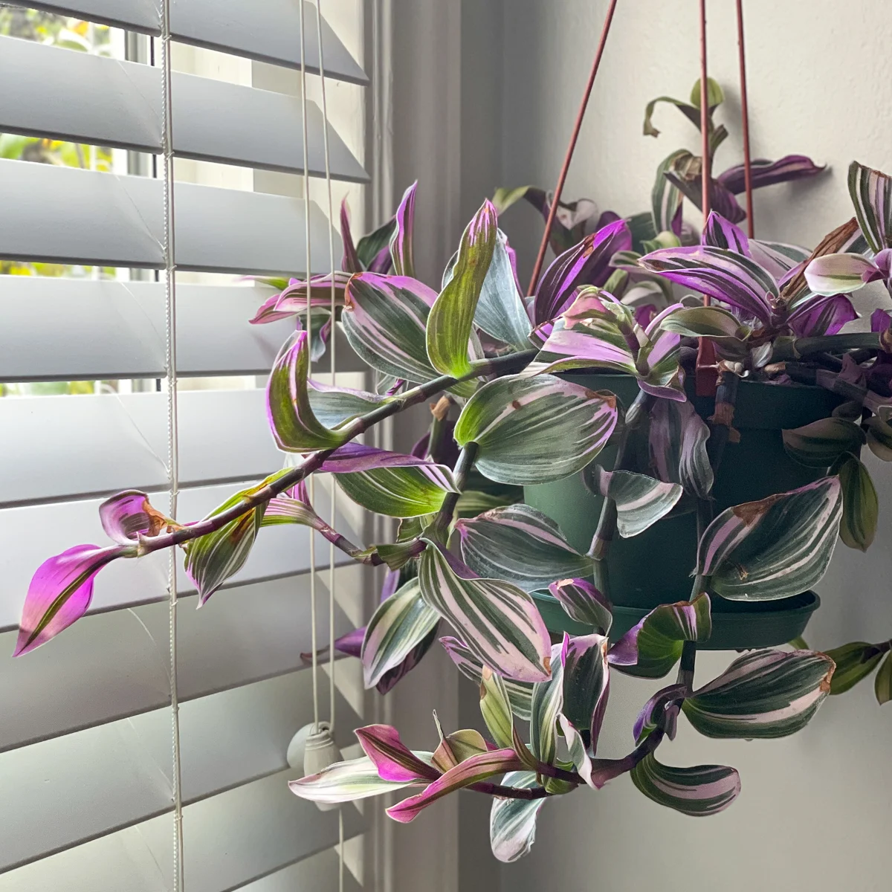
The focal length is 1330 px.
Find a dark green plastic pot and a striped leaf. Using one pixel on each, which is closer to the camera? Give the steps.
Dark green plastic pot: at (677, 536), depth ≈ 58.6 cm
Striped leaf: at (461, 295), depth ≈ 52.6 cm
Comparison: 52.6 < 58.6
Answer: striped leaf
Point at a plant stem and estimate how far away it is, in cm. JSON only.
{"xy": [324, 454], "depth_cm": 53.6}
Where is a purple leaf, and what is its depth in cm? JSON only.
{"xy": [459, 781], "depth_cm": 51.3}
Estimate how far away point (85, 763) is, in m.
0.686
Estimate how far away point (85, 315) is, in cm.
67.2
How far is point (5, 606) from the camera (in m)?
0.635
